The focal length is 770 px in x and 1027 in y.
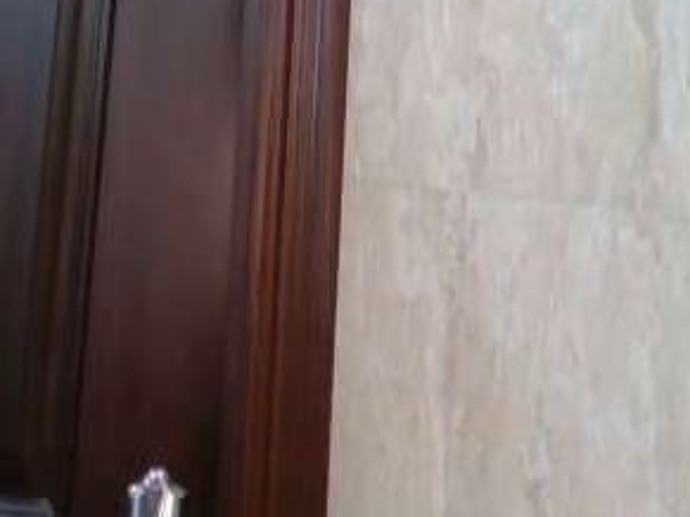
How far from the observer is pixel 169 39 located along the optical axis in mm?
660

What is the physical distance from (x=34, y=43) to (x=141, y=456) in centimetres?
27.6

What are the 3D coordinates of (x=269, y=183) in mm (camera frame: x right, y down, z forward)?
(-54, -38, 539)

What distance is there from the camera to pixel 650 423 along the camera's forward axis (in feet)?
1.87

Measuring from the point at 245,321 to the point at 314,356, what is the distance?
0.173 ft

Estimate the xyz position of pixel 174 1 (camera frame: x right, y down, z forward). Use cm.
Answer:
(-14.8, -16.5, 66.6)

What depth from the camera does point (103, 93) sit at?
0.64 metres

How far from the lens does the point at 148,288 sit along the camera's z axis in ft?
2.04

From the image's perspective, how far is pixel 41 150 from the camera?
24.75 inches

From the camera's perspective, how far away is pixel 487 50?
1.961 ft

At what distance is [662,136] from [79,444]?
0.49 metres

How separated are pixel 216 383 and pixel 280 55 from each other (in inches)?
7.92

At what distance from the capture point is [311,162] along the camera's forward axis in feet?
1.76

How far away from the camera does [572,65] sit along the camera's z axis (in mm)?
607

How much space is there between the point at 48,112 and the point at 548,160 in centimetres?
40.3

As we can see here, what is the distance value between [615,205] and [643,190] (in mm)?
25

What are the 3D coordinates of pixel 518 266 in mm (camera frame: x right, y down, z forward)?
(125, 6, 574)

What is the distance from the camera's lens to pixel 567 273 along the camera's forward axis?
57.9 cm
